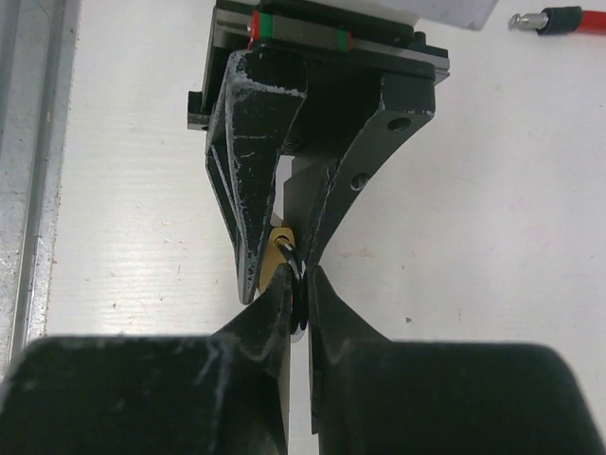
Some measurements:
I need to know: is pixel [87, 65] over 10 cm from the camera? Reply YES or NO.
YES
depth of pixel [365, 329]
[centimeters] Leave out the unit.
8.4
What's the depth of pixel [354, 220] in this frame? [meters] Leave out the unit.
0.252
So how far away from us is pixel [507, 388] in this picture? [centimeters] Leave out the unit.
3.2
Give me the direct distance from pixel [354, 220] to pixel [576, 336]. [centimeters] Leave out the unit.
17.7
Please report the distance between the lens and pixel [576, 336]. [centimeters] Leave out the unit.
25.6
